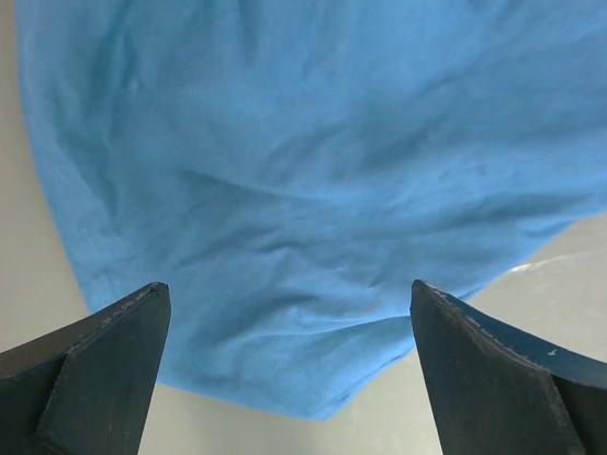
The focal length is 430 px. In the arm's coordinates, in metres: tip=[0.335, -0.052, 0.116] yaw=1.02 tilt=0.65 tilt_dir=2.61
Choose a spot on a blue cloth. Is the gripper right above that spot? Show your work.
Blue cloth: pixel (281, 146)
Going straight down, the gripper lands at: (293, 233)
Gap right in the image ≈ -0.006 m
Gap up in the image ≈ 0.049 m
Image right, in the arm's axes = (cos(yaw), sin(yaw)) = (cos(1.02), sin(1.02)) = (0.523, 0.852)
Image up, in the arm's axes = (-sin(yaw), cos(yaw)) = (-0.852, 0.523)
Move = gap right * image right + gap up * image up = -0.006 * (0.523, 0.852) + 0.049 * (-0.852, 0.523) = (-0.045, 0.021) m
Goal = tip + move = (0.335, -0.052) + (-0.045, 0.021) = (0.290, -0.031) m
Length of the move = sqrt((-0.045)^2 + 0.021^2) = 0.050 m
Lined up (within 0.02 m)? 0.050 >= 0.02, so no
